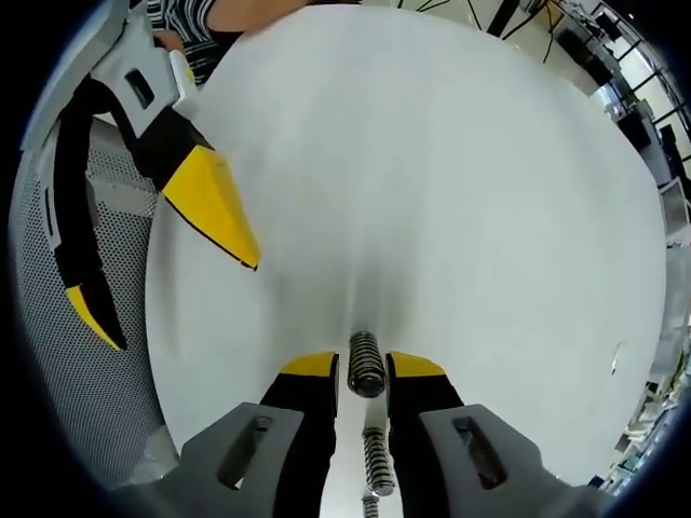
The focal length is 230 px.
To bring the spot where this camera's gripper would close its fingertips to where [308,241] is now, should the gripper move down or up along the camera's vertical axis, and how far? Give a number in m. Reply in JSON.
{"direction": "up", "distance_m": 0.070}

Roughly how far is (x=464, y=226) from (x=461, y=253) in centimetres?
1.8

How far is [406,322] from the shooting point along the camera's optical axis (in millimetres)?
133

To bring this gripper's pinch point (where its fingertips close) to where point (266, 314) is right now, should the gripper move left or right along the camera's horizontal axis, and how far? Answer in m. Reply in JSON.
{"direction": "left", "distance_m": 0.059}

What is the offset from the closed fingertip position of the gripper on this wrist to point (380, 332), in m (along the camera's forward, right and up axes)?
(0.006, 0.012, 0.015)

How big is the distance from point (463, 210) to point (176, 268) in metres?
0.21

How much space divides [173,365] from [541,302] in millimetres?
303

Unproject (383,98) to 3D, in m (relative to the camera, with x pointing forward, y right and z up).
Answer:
(0.148, 0.023, 0.123)

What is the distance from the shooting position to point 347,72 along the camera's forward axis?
0.495 ft

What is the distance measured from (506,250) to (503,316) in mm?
47

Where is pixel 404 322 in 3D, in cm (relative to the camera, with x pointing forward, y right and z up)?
(13.3, 3.0, -4.1)

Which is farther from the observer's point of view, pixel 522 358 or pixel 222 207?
pixel 522 358

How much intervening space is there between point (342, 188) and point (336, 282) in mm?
59

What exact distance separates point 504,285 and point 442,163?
97mm

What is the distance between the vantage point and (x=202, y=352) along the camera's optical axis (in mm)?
129

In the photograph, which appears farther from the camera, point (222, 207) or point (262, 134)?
point (262, 134)

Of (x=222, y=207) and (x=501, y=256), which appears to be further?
(x=501, y=256)

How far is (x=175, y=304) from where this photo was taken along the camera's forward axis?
0.434ft

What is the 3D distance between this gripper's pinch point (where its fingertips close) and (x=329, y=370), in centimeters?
4.2

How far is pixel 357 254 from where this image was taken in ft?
0.45

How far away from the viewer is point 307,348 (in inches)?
5.15

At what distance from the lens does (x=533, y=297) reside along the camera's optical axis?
13.4 centimetres

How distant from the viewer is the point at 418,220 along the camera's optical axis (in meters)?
0.14

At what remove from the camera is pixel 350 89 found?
0.15 metres

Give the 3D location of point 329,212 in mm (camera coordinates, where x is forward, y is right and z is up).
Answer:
(139, -15, 27)
